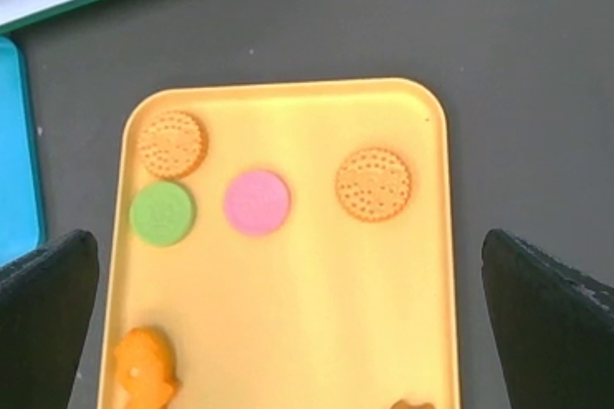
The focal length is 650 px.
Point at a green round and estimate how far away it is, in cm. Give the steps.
Location: (163, 207)
Edges: (136, 231), (189, 196)
Apparent size = √((189 − 136)² + (231 − 196)²) = 64 px
Real size ≈ 4.4 cm
Depth = focal length × real size / apparent size = 650 × 4.4 / 64 = 44.7 cm
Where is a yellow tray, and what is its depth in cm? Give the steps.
Location: (307, 325)
Edges: (106, 313), (454, 313)
Apparent size = 454 − 106 = 348 px
Real size ≈ 22.2 cm
Depth = focal length × real size / apparent size = 650 × 22.2 / 348 = 41.5 cm
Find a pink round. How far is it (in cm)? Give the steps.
Location: (259, 196)
Edges: (256, 169), (256, 235)
Apparent size = 235 − 169 = 66 px
Real size ≈ 4.4 cm
Depth = focal length × real size / apparent size = 650 × 4.4 / 66 = 43.3 cm
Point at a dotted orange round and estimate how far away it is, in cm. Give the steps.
Location: (373, 182)
Edges: (336, 184), (411, 184)
Apparent size = 411 − 336 = 75 px
Real size ≈ 4.8 cm
Depth = focal length × real size / apparent size = 650 × 4.8 / 75 = 41.6 cm
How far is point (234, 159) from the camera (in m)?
0.446
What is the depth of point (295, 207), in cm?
43.0
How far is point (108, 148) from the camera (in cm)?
46.7
